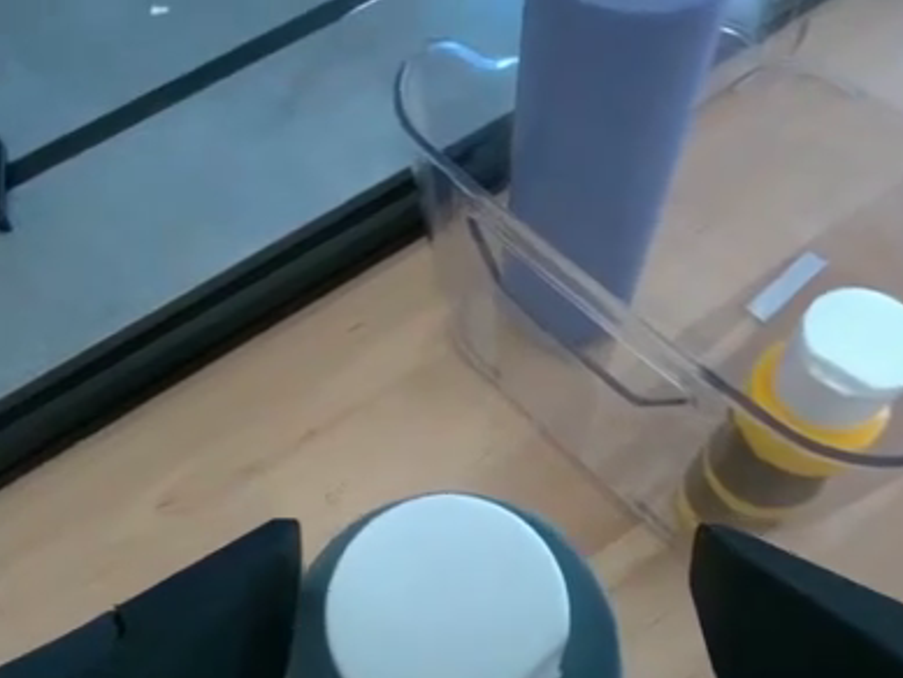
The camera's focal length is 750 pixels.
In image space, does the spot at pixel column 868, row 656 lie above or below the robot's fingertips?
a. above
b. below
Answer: b.
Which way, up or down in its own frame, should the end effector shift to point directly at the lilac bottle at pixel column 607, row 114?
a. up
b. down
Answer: a.
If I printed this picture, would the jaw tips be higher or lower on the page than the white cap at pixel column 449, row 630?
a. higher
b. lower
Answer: a.
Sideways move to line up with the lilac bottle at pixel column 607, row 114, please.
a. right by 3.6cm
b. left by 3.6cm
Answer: a.
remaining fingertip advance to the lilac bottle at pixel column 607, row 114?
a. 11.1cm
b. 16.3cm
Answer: a.
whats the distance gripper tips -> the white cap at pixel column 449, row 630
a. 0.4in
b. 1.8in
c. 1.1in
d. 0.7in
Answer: c.
